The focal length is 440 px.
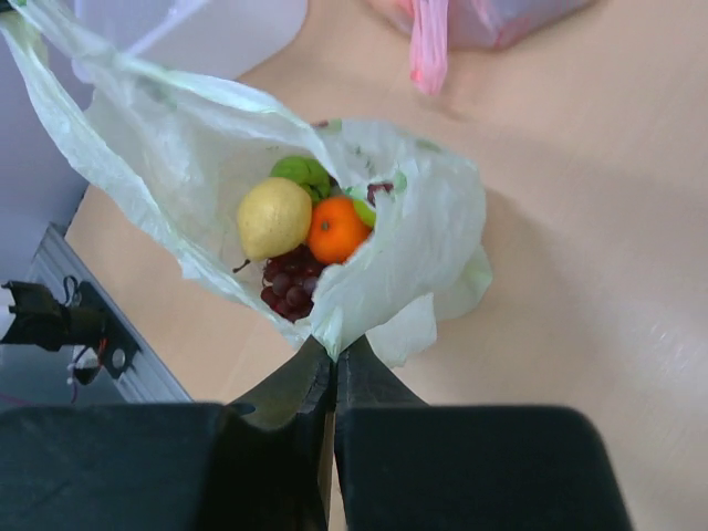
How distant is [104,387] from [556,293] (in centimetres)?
67.6

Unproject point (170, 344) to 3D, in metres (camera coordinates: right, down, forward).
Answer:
(-0.269, 0.110, 0.632)

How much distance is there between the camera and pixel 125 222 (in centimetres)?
73.3

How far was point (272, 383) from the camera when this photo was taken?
0.293 ft

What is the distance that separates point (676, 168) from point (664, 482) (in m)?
0.25

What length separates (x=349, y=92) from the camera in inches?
21.30

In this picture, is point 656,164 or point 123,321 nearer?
point 656,164

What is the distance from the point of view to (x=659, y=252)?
1.170 ft

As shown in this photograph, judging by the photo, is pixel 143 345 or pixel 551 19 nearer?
pixel 551 19

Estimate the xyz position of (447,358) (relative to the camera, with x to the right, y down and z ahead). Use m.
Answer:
(0.090, 0.089, 0.432)

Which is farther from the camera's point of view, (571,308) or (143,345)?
(143,345)

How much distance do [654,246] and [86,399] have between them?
2.646 ft

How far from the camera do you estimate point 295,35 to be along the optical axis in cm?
60.0

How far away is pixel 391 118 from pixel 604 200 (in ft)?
0.80

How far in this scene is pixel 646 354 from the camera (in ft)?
1.15

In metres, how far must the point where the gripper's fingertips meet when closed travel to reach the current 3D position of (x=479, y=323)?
0.30

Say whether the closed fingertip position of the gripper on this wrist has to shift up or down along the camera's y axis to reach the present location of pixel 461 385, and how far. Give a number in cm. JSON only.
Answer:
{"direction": "down", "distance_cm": 9.3}

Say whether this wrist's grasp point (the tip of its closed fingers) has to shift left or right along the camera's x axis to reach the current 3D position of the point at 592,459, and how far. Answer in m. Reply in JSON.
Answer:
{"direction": "right", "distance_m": 0.022}

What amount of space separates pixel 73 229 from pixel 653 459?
0.93 m

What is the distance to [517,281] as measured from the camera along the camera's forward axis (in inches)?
16.10

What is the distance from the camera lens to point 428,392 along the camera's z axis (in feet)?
1.43

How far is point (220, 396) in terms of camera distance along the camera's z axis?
0.57 metres

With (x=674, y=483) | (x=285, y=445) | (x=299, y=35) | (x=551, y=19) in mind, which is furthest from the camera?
(x=299, y=35)

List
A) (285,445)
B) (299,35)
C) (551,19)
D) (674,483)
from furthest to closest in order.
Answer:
(299,35) > (551,19) > (674,483) > (285,445)

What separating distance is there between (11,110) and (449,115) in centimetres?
72.9

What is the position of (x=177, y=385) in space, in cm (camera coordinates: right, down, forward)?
(-25.1, 16.4, 61.2)

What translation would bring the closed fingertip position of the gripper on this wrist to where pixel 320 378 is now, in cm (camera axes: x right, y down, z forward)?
(-0.2, 0.4, -5.7)
